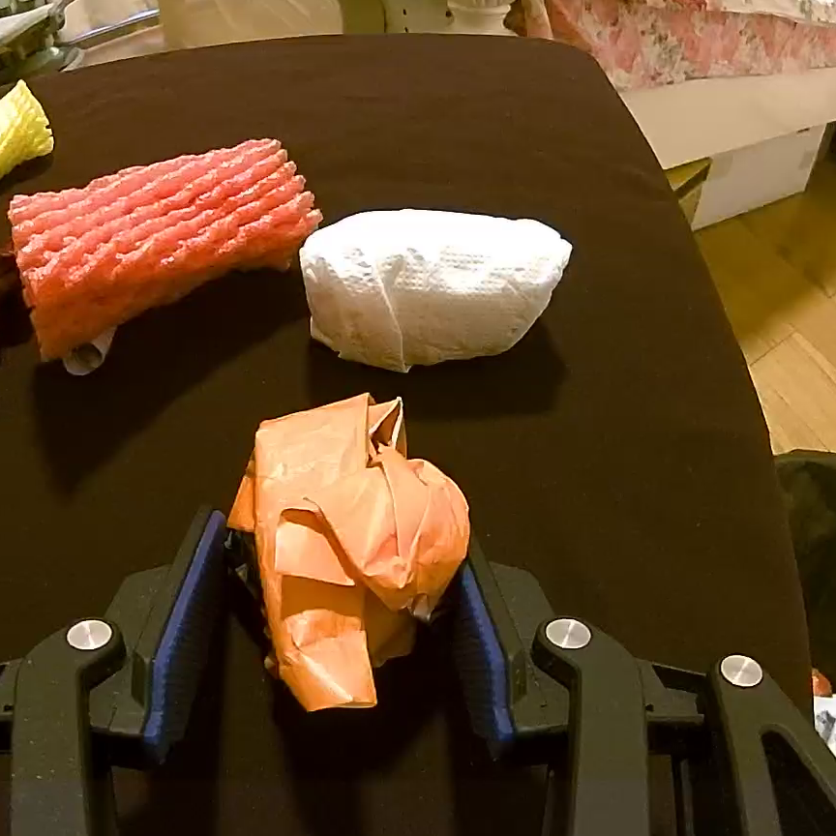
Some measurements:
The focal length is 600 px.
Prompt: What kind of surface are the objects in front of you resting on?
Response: They are resting on a table covered with a dark cloth.

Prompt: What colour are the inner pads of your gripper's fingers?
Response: Dark blue

Prompt: Please work out how wide the white paper wad located at (428, 293) is. Answer in cm.
Response: 4 centimetres

Prompt: At what distance from the camera does the white paper wad located at (428, 293) appear? Answer in cm.
Response: 13 centimetres

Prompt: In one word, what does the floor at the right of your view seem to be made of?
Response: Wood

